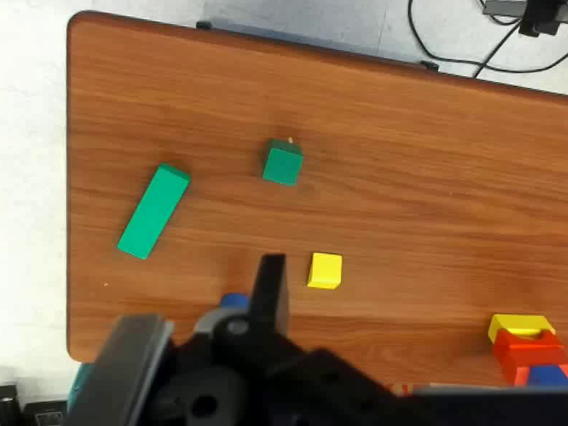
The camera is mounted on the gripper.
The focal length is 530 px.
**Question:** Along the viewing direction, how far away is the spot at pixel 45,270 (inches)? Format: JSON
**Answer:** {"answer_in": 52.8}

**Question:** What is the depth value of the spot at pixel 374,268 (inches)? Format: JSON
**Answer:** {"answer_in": 21.3}

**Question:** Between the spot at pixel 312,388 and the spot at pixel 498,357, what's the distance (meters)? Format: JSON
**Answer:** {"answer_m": 0.554}

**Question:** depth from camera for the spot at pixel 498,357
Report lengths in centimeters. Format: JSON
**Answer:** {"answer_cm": 57.2}

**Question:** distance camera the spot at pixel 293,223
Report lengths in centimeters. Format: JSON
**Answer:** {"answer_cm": 51.7}

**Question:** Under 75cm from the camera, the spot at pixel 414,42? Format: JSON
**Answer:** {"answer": false}

